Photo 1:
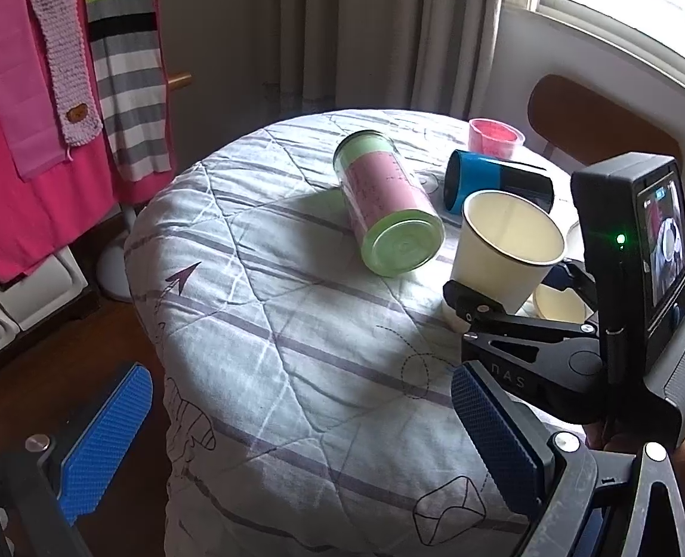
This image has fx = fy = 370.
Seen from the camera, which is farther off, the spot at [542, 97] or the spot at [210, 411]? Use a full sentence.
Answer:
Looking at the spot at [542, 97] and the spot at [210, 411], the one further back is the spot at [542, 97].
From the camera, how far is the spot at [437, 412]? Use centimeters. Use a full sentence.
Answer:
The range from the camera to the spot at [437, 412] is 21.0cm.
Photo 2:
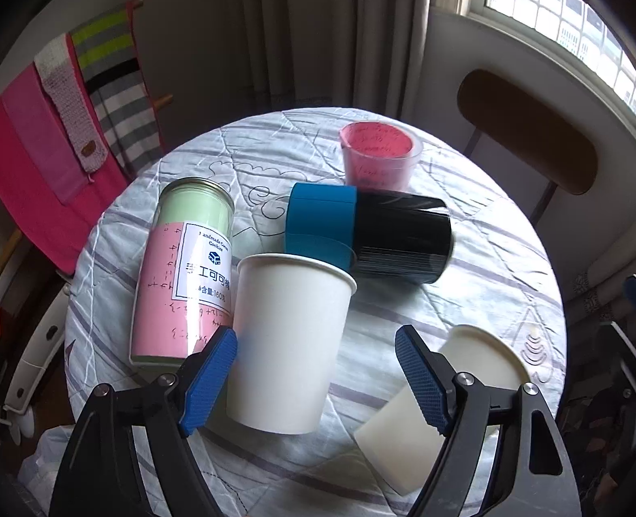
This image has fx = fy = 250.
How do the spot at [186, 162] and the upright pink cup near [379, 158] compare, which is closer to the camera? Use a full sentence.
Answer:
Between the upright pink cup near [379, 158] and the spot at [186, 162], the nearer to the camera turns out to be the upright pink cup near [379, 158].
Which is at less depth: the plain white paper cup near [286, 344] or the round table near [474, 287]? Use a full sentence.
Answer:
For the plain white paper cup near [286, 344] versus the round table near [474, 287], closer to the camera is the plain white paper cup.
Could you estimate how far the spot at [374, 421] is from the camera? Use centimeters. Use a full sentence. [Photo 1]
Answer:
From where the picture was taken, the spot at [374, 421] is about 20.3cm away.
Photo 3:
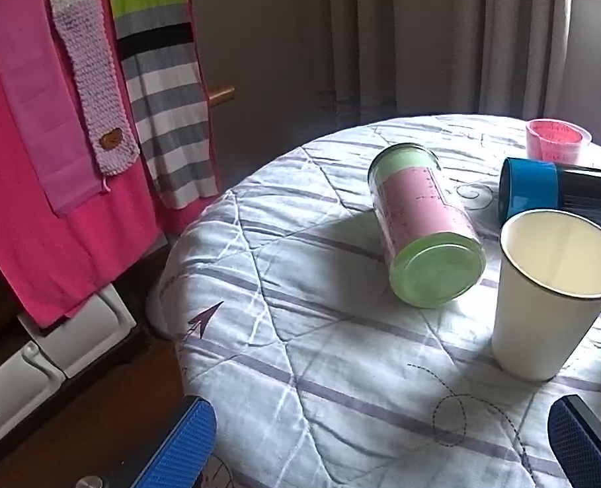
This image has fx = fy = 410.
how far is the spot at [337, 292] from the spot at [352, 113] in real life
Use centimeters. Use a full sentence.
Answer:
The distance of the spot at [352, 113] from the spot at [337, 292] is about 113.1cm.
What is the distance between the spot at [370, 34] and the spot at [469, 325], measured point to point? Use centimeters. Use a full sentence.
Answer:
The segment joining the spot at [370, 34] and the spot at [469, 325] has a length of 107.6cm.
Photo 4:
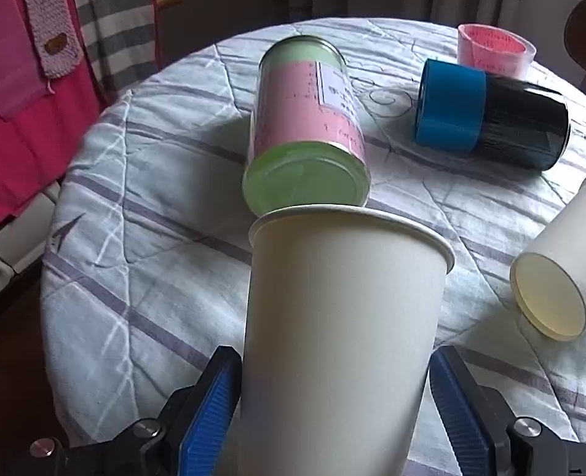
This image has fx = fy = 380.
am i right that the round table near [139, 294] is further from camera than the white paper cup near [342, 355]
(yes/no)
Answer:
Yes
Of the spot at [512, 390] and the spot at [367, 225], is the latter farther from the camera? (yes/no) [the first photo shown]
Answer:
Yes
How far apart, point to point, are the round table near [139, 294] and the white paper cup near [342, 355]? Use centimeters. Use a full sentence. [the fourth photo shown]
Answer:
The white paper cup near [342, 355] lies at a distance from the round table near [139, 294] of about 14.0cm.
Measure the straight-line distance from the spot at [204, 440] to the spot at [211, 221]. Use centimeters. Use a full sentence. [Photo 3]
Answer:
A string stretched from the spot at [204, 440] to the spot at [211, 221] would measure 31.3cm.
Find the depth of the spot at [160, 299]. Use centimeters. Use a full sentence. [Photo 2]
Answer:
From the lens, the spot at [160, 299] is about 11.3cm away.
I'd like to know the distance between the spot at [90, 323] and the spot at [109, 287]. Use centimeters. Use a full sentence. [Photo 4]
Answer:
In the real scene, the spot at [90, 323] and the spot at [109, 287] are separated by 2.4cm, point to point.
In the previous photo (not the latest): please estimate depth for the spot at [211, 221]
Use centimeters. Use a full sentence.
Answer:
The estimated depth of the spot at [211, 221] from the camera is 40.0cm.
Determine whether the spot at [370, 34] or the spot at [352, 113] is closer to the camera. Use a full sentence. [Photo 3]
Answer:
Of the spot at [370, 34] and the spot at [352, 113], the camera is closer to the spot at [370, 34].
